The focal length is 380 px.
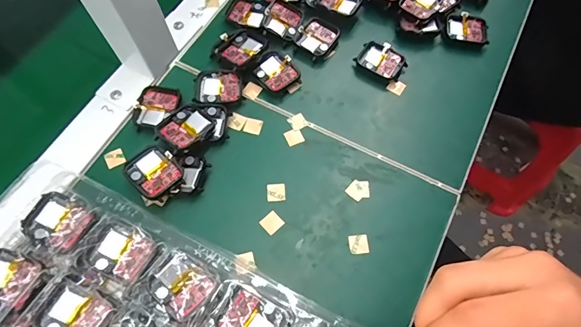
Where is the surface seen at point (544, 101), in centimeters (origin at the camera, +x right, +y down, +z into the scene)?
(44.2, -10.8, 64.2)

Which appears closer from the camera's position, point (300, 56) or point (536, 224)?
point (300, 56)

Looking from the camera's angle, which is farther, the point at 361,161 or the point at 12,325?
the point at 361,161

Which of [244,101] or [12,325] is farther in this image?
[244,101]

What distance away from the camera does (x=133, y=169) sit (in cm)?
32.8

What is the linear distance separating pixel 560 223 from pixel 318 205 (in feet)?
3.498

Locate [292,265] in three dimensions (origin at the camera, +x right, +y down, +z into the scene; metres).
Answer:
(0.002, 0.082, 0.307)

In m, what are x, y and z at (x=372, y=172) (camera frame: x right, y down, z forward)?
(0.073, 0.008, 0.338)

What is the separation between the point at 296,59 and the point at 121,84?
16.8 cm

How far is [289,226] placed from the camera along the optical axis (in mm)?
322

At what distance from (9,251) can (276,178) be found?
201mm

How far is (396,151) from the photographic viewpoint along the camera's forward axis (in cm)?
34.6

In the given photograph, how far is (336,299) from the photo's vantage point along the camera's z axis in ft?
0.970

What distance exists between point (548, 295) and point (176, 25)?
392 millimetres

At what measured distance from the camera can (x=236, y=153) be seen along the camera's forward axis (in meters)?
0.352

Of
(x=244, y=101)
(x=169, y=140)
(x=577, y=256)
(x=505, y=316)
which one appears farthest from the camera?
(x=577, y=256)

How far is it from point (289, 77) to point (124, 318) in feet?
0.797

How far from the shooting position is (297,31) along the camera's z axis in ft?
1.305

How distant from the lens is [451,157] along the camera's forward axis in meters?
0.346

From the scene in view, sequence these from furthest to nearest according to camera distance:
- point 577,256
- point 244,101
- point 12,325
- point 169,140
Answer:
point 577,256
point 244,101
point 169,140
point 12,325

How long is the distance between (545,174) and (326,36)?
81.7cm

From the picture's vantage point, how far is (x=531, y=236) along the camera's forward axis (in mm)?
1048

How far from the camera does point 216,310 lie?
0.266 meters
